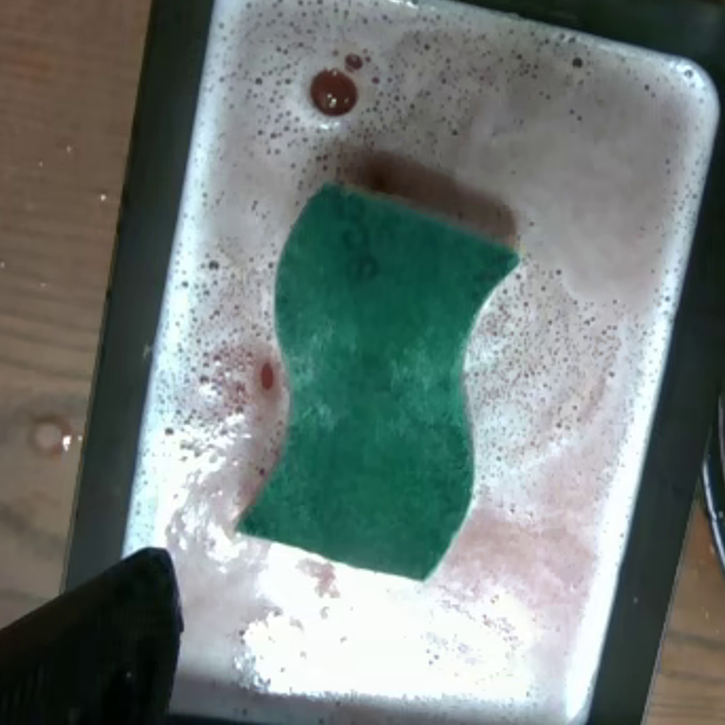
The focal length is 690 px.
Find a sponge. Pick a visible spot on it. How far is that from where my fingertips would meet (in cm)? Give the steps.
Where the fingertips would meet: pixel (456, 588), depth ≈ 9.5 cm
Sponge: pixel (389, 277), depth ≈ 21.0 cm
Ahead = object depth − fingertip depth = 21.0 − 9.5 = 11.5 cm
Right of the fingertips ≈ -2.1 cm
Down from the fingertips ≈ -5.4 cm
Distance = √(ahead² + right² + down²) = √(11.5² + (-2.1)² + (-5.4)²) = 12.9 cm
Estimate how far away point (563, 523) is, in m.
0.250
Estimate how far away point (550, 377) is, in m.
0.243
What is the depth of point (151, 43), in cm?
21.5
